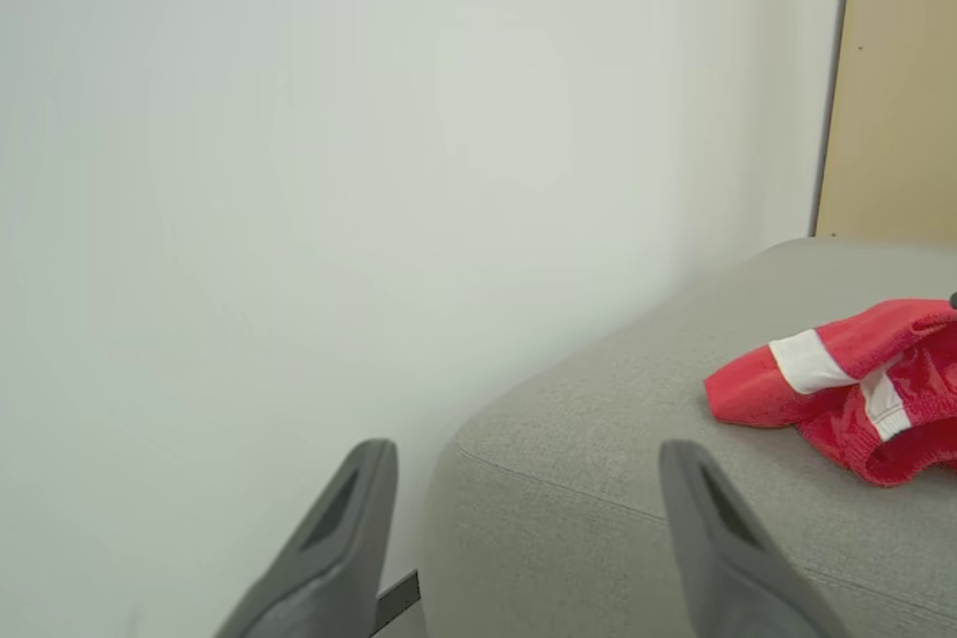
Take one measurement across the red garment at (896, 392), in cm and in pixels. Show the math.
Real size ≈ 12.5 cm
Edges: (894, 301), (898, 483)
Size in pixels = sqrt((898 - 894)^2 + (483 - 301)^2) = 182 px
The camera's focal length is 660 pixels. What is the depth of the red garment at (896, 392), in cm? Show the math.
Depth = focal length * real size / size in pixels = 660 * 12.5 / 182 = 45.3 cm
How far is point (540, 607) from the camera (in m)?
0.543
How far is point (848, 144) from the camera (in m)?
2.015
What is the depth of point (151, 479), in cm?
59.9
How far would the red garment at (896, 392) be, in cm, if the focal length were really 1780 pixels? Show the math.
Depth = focal length * real size / size in pixels = 1780 * 12.5 / 182 = 122.3 cm
